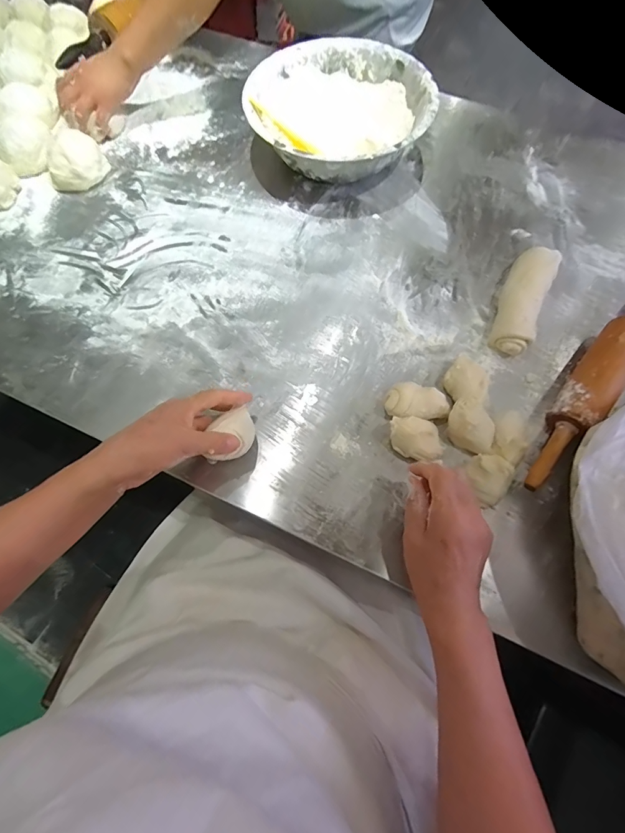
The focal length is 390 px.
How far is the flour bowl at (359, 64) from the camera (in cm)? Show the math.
Edges: (242, 109), (438, 109)
Real size ≈ 31.0 cm
Size in the image = 438 - 242 = 196 px
Distance from the camera = focal length × real size / size in the image = 390 × 31.0 / 196 = 61.7 cm
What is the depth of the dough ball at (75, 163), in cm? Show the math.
Edges: (67, 127), (67, 192)
Real size ≈ 10.5 cm
Size in the image = 192 - 127 = 65 px
Distance from the camera = focal length × real size / size in the image = 390 × 10.5 / 65 = 63.0 cm
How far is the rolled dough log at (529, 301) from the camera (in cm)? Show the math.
Edges: (540, 246), (503, 355)
Real size ≈ 15.4 cm
Size in the image = √((540 - 503)² + (355 - 246)²) = 115 px
Distance from the camera = focal length × real size / size in the image = 390 × 15.4 / 115 = 52.2 cm
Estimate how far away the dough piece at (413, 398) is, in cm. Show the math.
Edges: (384, 400), (450, 405)
Real size ≈ 8.1 cm
Size in the image = √((450 - 384)² + (405 - 400)²) = 66 px
Distance from the camera = focal length × real size / size in the image = 390 × 8.1 / 66 = 47.9 cm
